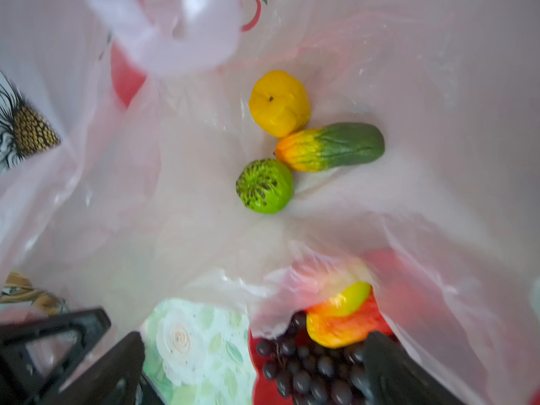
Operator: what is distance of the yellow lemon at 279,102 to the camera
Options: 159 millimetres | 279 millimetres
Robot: 279 millimetres
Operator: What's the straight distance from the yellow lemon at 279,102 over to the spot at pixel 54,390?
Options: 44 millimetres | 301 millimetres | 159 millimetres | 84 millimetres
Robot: 301 millimetres
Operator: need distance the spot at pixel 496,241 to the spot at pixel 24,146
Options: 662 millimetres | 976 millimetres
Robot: 662 millimetres
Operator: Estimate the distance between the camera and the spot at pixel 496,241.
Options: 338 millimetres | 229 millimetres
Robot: 229 millimetres
